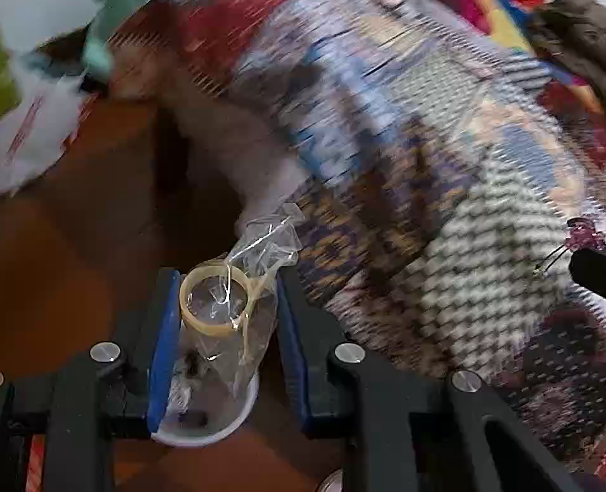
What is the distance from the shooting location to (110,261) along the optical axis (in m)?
0.712

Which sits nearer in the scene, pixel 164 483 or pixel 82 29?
pixel 164 483

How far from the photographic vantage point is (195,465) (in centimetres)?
60.9

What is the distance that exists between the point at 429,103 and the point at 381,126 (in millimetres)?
126

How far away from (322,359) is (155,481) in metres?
0.681

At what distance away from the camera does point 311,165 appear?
0.407m

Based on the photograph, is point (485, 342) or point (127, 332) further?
point (485, 342)

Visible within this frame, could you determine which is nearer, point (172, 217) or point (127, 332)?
point (127, 332)

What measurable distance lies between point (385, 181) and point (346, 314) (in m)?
0.168

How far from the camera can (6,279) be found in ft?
2.005

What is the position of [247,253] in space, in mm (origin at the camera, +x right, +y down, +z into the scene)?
(-19, 3, 135)

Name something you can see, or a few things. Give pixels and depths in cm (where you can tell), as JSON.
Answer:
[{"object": "white plastic bag", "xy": [32, 134], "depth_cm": 64.1}, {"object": "clear plastic bag", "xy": [257, 254]}, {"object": "white bowl", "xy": [202, 433], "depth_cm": 52.3}, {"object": "patchwork cover", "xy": [450, 153], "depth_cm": 43.8}]

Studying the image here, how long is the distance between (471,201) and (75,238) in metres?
0.718

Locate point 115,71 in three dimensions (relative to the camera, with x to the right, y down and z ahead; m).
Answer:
(-0.275, -0.255, 0.487)

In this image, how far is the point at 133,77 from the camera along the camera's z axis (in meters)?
0.497

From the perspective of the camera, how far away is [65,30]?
2.691 feet

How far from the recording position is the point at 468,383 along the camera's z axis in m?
0.076

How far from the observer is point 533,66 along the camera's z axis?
638 millimetres
